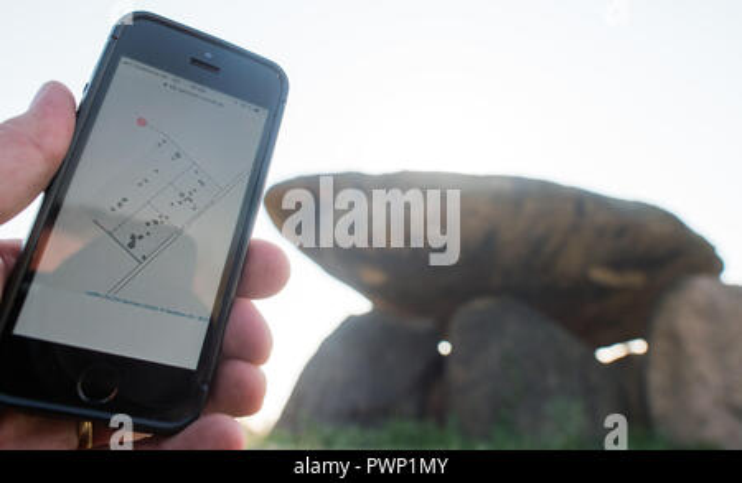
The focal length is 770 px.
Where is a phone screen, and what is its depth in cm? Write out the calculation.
Pixel: (147, 220)
Edge pixels: (98, 348), (200, 84)
Apparent span = √((200 − 98)² + (348 − 84)²) = 283 px
True span ≈ 8.8 cm
Distance = focal length × true span / apparent span = 770 × 8.8 / 283 = 23.9 cm
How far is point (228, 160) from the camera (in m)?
0.248
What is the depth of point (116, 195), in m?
0.238
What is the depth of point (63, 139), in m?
0.237
